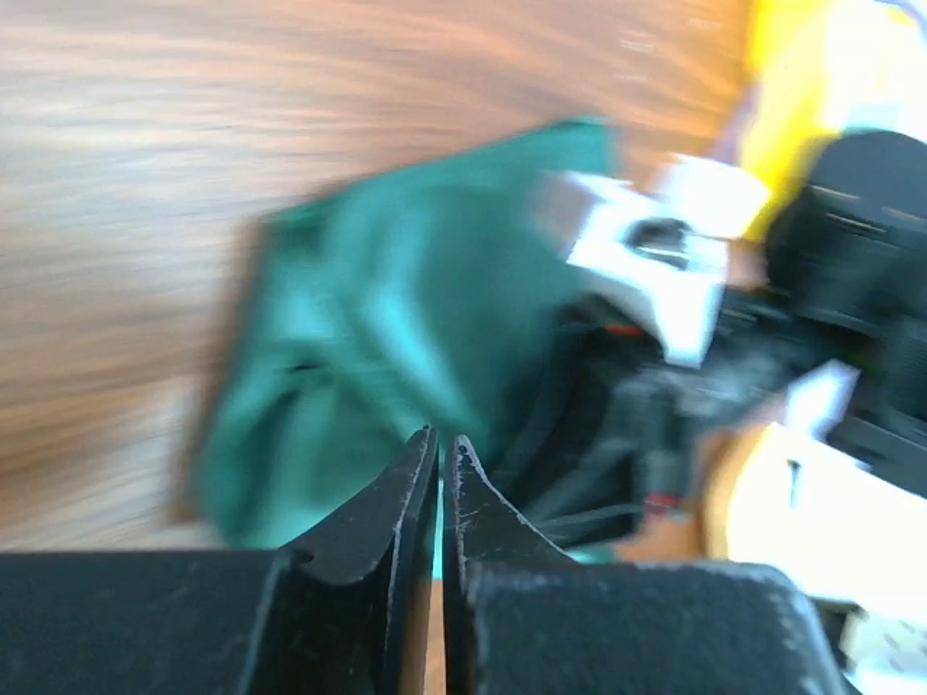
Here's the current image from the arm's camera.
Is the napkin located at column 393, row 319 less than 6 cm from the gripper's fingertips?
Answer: No.
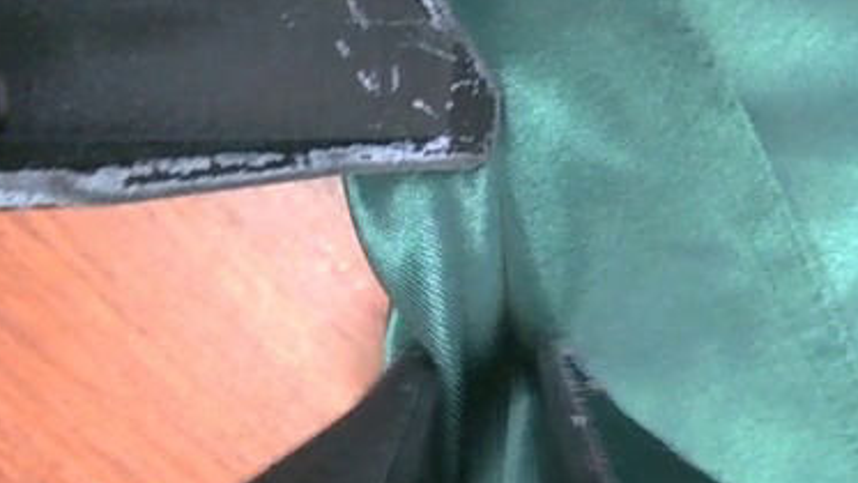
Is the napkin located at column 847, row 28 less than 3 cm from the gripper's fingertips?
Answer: No.
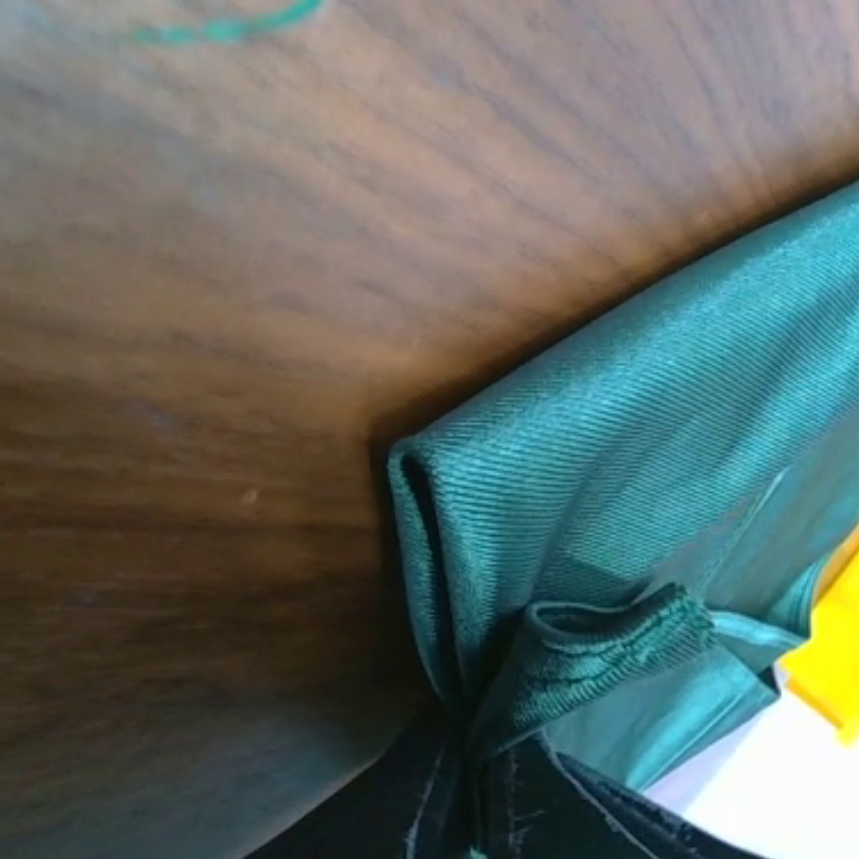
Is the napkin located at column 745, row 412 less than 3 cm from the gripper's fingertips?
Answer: No.
